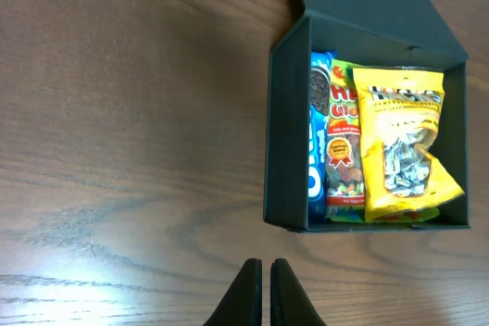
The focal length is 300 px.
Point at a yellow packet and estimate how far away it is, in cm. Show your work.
Location: (411, 185)
Endpoints: (402, 68), (414, 211)
Apparent span = √((414 − 402)² + (211 − 68)²) = 144 px
Actual span ≈ 15.5 cm
Distance from the camera = focal length × actual span ÷ apparent span = 300 × 15.5 ÷ 144 = 32.3 cm
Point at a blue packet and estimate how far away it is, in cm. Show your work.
Location: (320, 58)
Endpoints: (314, 218), (322, 53)
Apparent span = √((322 − 314)² + (218 − 53)²) = 165 px
Actual span ≈ 16.0 cm
Distance from the camera = focal length × actual span ÷ apparent span = 300 × 16.0 ÷ 165 = 29.1 cm
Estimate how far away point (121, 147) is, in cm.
26.3
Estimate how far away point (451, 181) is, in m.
0.316
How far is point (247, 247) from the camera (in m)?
0.300
